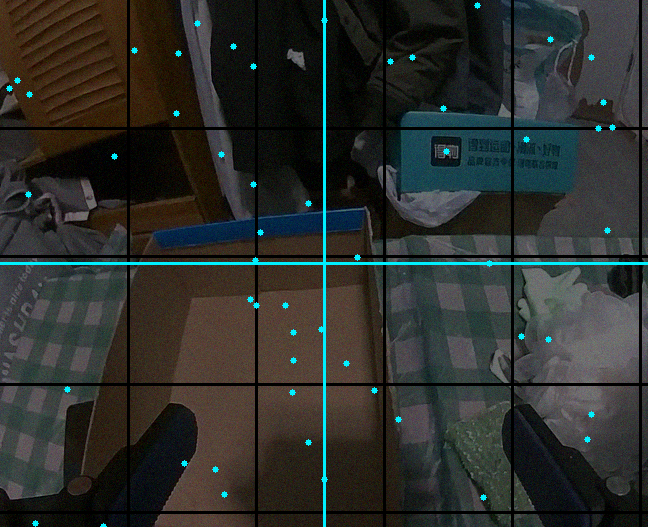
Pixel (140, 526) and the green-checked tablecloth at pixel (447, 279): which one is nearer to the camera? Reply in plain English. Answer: Pixel (140, 526) is closest.
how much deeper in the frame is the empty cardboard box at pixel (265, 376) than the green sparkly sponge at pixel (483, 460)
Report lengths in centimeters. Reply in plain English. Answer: Around 10.3 cm, I think.
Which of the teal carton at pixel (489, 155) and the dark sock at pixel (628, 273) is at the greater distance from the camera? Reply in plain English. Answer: The farther one is the teal carton.
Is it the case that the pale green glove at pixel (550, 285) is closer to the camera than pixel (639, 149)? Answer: yes
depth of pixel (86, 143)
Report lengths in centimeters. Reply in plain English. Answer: Somewhere near 69.2 cm.
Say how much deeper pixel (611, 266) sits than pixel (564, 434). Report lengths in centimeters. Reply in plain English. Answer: Approximately 17.7 cm.
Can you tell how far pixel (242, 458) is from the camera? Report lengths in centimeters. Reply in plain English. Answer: Approximately 30.3 cm.
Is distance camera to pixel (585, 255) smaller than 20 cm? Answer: no
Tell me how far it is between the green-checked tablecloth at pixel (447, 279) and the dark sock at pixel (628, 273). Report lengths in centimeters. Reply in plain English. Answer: Close to 24.9 cm.
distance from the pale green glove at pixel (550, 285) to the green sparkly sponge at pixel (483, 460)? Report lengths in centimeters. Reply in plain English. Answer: That's roughly 22.9 cm.
